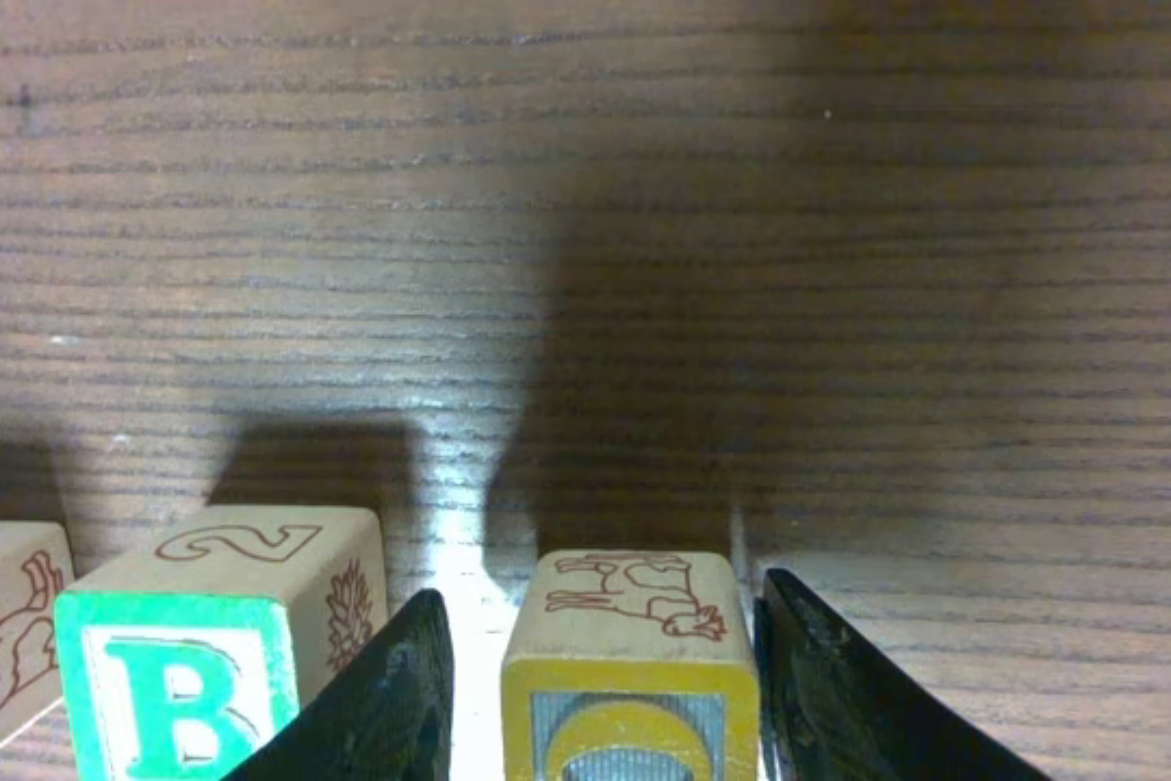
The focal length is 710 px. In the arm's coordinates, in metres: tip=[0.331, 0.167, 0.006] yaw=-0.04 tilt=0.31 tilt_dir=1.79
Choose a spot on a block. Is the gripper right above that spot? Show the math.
Block: pixel (629, 680)
Going straight down, the gripper lands at: (586, 645)
Gap right in the image ≈ 0.007 m
Gap up in the image ≈ 0.004 m
Image right, in the arm's axes = (cos(yaw), sin(yaw)) = (cos(-0.04), sin(-0.04)) = (0.999, -0.040)
Image up, in the arm's axes = (-sin(yaw), cos(yaw)) = (0.040, 0.999)
Move = gap right × image right + gap up × image up = 0.007 × (0.999, -0.040) + 0.004 × (0.040, 0.999) = (0.007, 0.004) m
New position = tip + move = (0.331, 0.167) + (0.007, 0.004) = (0.338, 0.171) m
Distance to move = √(0.007² + 0.004²) = 0.008 m
Lined up (within 0.02 m)? 0.008 < 0.02, so yes
